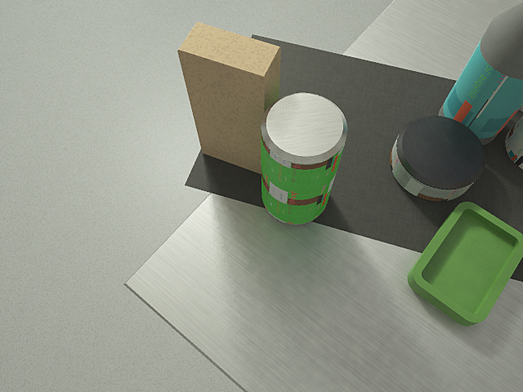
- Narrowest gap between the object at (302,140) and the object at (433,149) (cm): 7.0 centimeters
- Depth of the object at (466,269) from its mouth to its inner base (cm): 1.0 centimeters
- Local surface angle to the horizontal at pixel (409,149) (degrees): 0°
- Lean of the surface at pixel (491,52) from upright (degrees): 0°
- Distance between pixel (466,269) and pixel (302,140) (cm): 20.3 centimeters
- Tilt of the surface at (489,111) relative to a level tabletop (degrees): 90°
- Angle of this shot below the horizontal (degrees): 64°
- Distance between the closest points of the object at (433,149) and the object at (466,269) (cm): 0.9 centimeters
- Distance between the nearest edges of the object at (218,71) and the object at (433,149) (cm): 11.8 centimeters
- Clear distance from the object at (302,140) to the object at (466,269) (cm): 9.7 centimeters
